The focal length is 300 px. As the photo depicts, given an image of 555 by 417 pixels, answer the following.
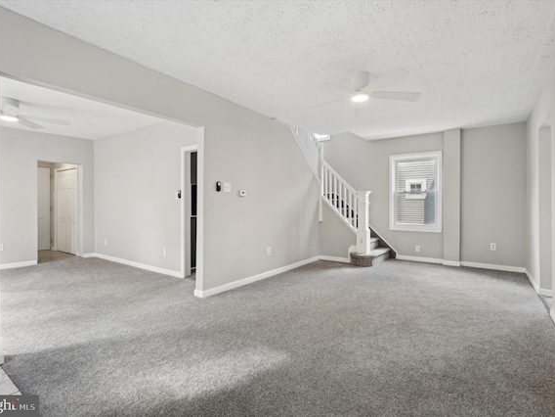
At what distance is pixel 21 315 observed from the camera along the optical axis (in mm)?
3219

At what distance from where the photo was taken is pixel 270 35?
257 cm

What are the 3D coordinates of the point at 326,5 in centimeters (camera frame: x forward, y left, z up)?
(217, -36, 148)

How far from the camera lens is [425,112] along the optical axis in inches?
181

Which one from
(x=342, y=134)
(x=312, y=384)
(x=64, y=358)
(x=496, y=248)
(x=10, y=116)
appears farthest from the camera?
(x=342, y=134)

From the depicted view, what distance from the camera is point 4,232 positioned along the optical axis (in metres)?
5.68

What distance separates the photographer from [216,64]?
3.11m

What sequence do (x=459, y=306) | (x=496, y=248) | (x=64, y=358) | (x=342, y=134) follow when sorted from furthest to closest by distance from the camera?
(x=342, y=134) → (x=496, y=248) → (x=459, y=306) → (x=64, y=358)

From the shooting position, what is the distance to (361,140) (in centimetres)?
688

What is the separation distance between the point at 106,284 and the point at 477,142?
677 cm

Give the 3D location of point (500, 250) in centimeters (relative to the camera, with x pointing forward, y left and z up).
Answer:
(531, -405, -75)

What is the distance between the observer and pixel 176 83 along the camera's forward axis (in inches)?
137

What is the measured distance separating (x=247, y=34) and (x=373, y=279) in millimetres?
3778

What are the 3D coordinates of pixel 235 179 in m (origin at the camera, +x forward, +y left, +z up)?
(4.28, 0.59, 0.41)

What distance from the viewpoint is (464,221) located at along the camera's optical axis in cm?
567

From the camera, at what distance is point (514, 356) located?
226 centimetres

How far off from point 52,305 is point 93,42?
9.50 ft

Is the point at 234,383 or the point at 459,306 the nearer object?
the point at 234,383

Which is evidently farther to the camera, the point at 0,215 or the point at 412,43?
the point at 0,215

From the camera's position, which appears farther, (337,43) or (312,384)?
(337,43)

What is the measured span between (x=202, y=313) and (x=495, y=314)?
315cm

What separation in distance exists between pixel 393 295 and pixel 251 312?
189 centimetres

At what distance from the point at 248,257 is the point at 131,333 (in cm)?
202
